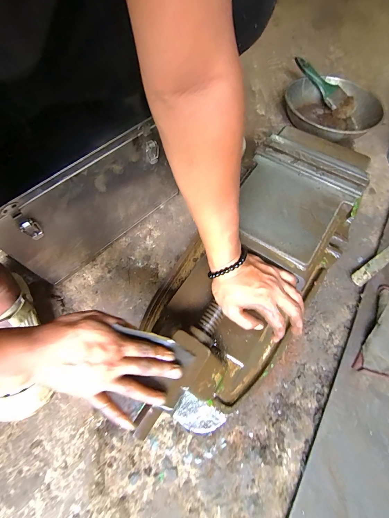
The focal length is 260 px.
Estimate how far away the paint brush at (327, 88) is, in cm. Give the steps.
Edge pixels: (294, 59), (351, 113)
Physical size across the line of sight ≈ 21.5 cm
Size in pixels = √((351 - 294)² + (113 - 59)²) = 79 px
Depth = focal length · physical size / size in pixels = 260 · 21.5 / 79 = 70.8 cm
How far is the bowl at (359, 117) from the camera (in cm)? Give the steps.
Edge pixels: (284, 89), (378, 124)
Physical size across the line of sight ≈ 26.8 cm
Size in pixels = √((378 - 284)² + (124 - 89)²) = 100 px
Depth = focal length · physical size / size in pixels = 260 · 26.8 / 100 = 69.7 cm
